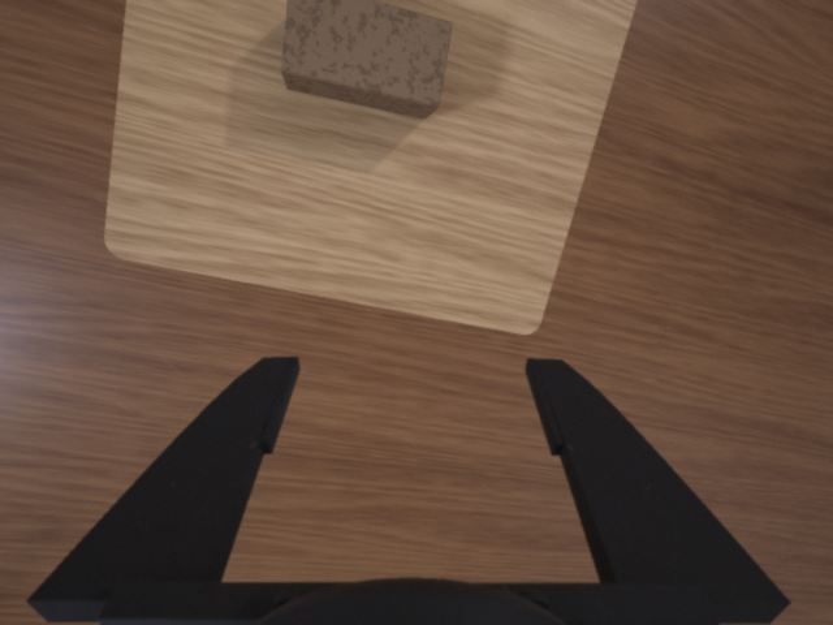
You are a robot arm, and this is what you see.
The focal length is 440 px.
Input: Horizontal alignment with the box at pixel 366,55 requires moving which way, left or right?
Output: left
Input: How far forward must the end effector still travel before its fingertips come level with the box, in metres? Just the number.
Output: 0.137
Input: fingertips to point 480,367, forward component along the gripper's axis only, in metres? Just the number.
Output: 0.126
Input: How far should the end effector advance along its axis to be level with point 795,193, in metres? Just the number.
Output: 0.207
